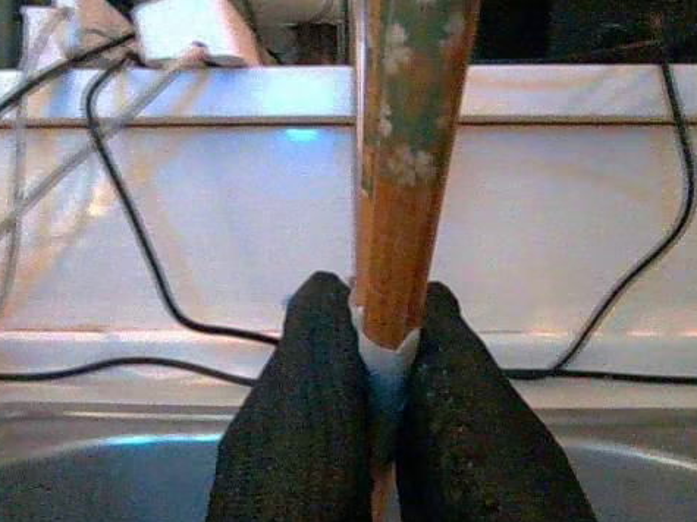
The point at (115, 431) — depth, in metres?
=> About 0.361 metres.
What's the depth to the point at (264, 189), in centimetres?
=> About 43.0 centimetres.
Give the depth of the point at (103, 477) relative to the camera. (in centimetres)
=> About 34.7 centimetres.
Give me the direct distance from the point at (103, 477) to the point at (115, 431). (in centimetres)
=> About 2.7 centimetres.
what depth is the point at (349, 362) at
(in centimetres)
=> About 7.3 centimetres.
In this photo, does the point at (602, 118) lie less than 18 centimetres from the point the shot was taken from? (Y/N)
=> N.
